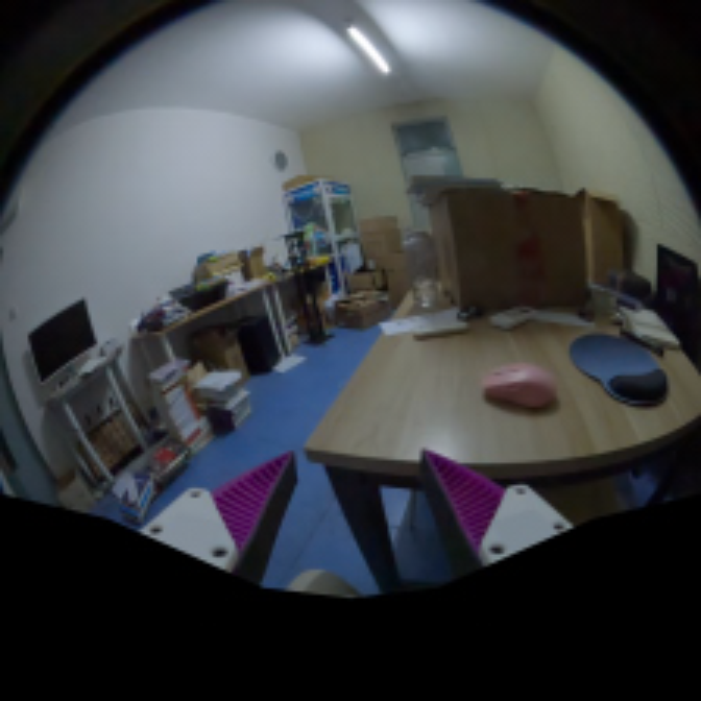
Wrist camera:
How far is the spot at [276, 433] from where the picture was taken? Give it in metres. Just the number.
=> 1.515
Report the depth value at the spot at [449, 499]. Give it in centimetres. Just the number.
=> 10.4
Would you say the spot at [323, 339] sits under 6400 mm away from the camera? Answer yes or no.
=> Yes.
